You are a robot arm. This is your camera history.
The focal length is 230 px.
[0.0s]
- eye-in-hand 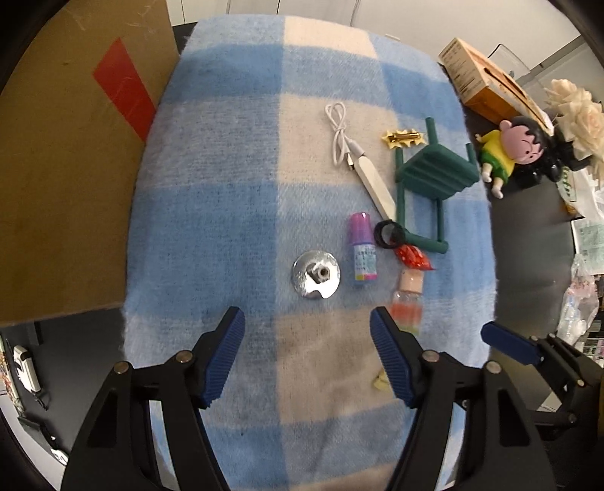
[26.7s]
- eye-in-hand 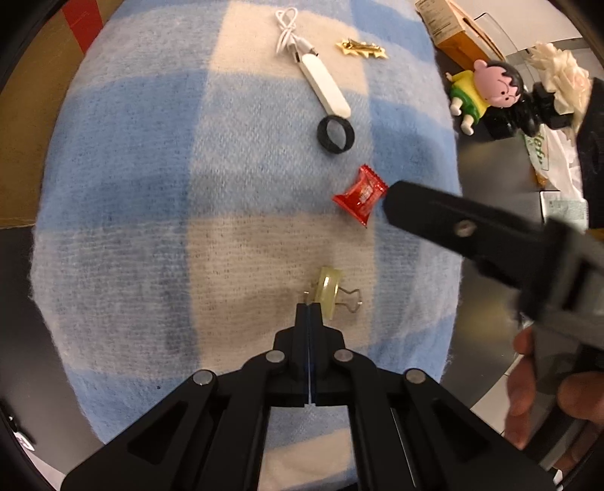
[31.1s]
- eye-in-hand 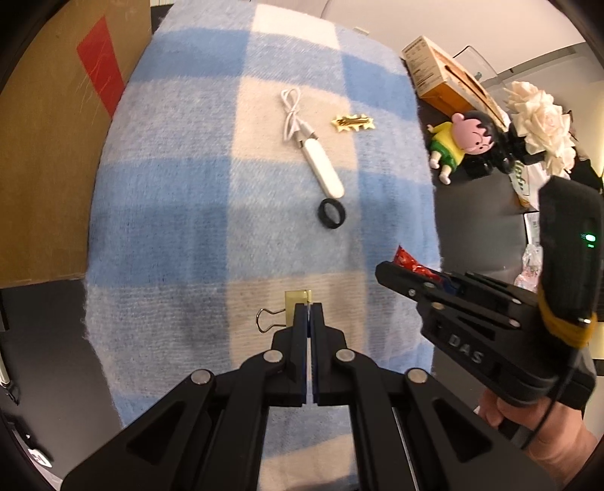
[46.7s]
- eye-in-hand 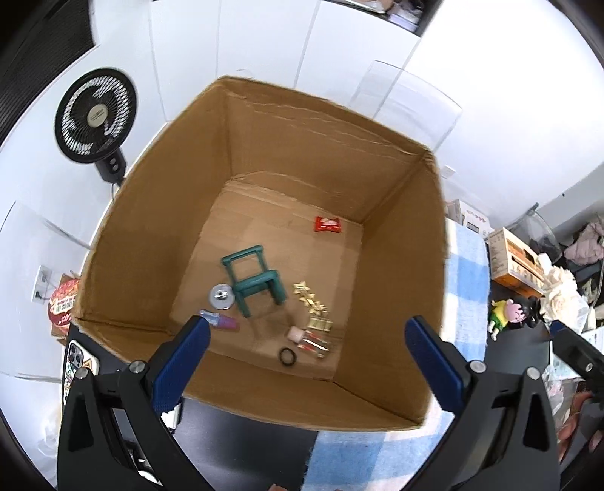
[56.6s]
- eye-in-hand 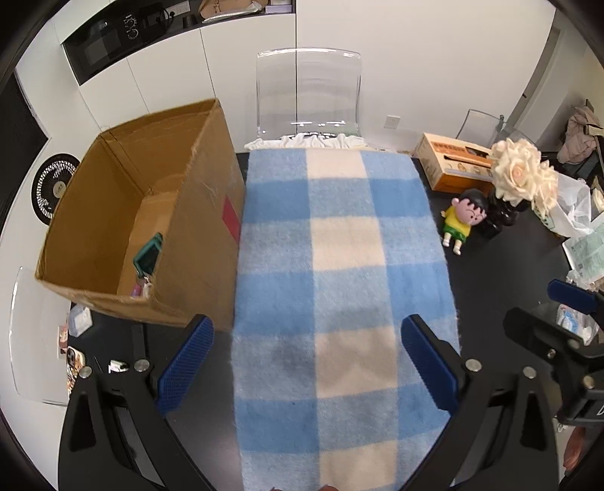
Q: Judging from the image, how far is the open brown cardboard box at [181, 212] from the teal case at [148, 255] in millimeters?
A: ~212 millimeters
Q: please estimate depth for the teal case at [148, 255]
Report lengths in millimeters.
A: ~330 millimeters
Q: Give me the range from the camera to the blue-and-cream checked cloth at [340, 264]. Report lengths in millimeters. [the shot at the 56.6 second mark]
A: ~392 millimeters
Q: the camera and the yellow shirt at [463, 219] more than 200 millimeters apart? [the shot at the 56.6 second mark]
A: yes
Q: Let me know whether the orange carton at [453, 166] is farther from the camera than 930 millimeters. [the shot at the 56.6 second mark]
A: no
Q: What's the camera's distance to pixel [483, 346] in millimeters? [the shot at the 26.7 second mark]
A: ~278 millimeters
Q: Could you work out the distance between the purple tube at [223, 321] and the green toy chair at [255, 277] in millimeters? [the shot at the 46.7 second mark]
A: ~86 millimeters
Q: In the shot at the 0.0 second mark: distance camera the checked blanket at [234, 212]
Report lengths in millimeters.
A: ~173 millimeters
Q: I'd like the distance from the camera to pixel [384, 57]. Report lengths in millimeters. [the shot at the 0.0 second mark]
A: ~230 millimeters
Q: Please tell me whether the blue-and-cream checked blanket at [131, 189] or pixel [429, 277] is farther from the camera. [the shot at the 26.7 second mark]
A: pixel [429, 277]
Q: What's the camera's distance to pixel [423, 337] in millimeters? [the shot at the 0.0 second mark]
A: ~192 millimeters
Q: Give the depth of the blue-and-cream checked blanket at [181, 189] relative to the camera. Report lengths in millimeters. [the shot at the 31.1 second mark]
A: ~165 millimeters
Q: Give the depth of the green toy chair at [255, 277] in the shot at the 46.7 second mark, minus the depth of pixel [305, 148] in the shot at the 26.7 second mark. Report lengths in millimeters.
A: 134 millimeters
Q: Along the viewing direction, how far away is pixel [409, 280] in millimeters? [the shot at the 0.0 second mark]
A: ~176 millimeters
